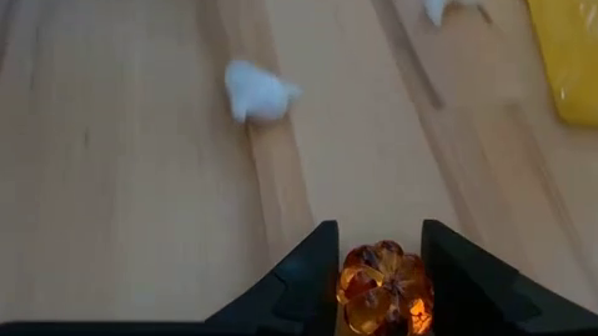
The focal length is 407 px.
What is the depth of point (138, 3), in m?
0.157
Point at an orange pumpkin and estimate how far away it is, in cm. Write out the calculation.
Location: (384, 292)
Endpoints: (340, 305), (430, 283)
Span in pixels = √((430 − 340)² + (305 − 283)²) = 93 px
Real span ≈ 2.1 cm
Depth = focal length × real span / span in pixels = 407 × 2.1 / 93 = 9.2 cm
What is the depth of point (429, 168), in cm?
12.5
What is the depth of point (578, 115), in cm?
13.4
